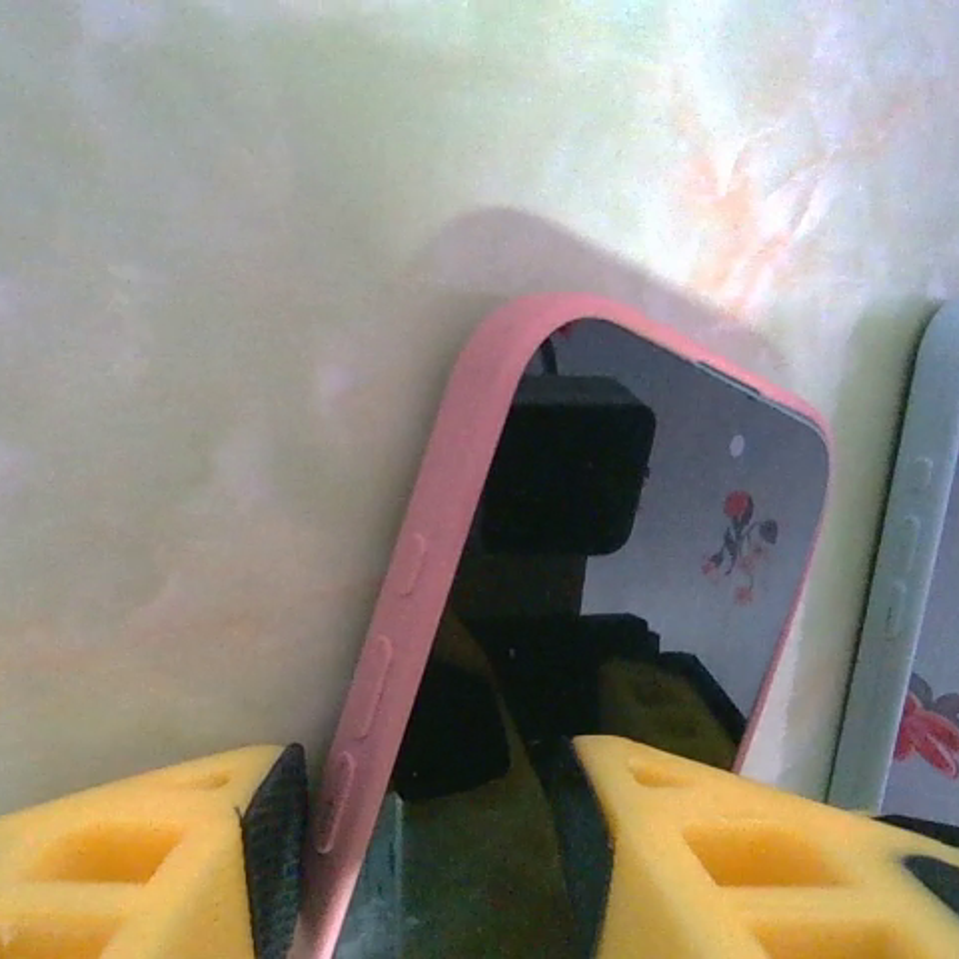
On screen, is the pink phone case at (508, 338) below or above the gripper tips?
Above
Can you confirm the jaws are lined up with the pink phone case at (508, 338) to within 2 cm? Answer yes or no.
No
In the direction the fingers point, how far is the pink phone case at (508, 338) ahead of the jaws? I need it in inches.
0.6 in
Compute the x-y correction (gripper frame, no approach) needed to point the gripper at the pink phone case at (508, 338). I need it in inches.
Right by 0.3 in, up by 1.7 in
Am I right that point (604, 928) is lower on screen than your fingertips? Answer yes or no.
Yes
